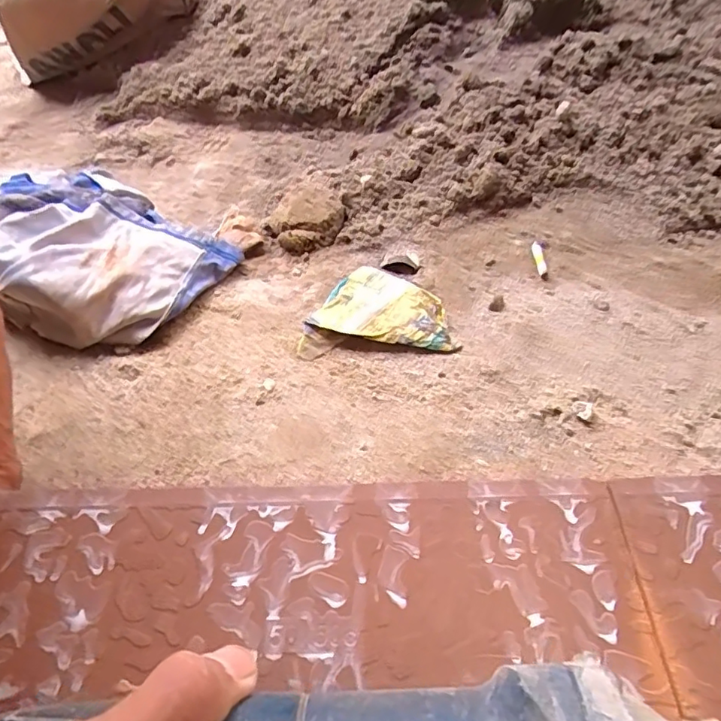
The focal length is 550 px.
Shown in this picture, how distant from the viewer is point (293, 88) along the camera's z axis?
2.433 feet

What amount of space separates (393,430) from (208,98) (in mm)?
611

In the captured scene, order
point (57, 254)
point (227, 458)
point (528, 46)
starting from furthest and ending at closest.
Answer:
point (528, 46) → point (57, 254) → point (227, 458)

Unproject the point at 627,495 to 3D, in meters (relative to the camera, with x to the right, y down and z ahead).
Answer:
(0.146, 0.074, 0.302)

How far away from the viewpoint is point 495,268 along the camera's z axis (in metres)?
0.564

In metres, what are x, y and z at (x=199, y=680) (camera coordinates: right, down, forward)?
(-0.048, 0.096, 0.162)

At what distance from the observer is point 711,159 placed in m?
0.627

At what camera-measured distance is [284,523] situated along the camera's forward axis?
0.964 ft

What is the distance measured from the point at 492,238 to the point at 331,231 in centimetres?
17.1

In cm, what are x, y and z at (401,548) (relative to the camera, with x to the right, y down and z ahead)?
(2.1, 9.8, 28.5)

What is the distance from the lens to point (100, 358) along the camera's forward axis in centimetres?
47.2

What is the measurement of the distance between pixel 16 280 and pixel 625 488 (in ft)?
1.539

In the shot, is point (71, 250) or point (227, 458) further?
point (71, 250)

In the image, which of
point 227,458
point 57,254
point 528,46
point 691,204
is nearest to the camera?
point 227,458

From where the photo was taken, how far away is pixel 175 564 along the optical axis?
0.282 m

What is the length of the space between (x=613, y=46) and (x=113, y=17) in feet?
2.488

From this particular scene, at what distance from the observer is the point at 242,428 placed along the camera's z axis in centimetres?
42.9

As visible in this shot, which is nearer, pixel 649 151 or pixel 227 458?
pixel 227 458

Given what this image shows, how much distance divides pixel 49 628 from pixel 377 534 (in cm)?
16.6

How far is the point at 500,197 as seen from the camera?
23.65 inches

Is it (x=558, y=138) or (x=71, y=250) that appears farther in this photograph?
(x=558, y=138)

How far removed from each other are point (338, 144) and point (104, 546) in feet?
1.906

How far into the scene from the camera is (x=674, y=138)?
0.634 m
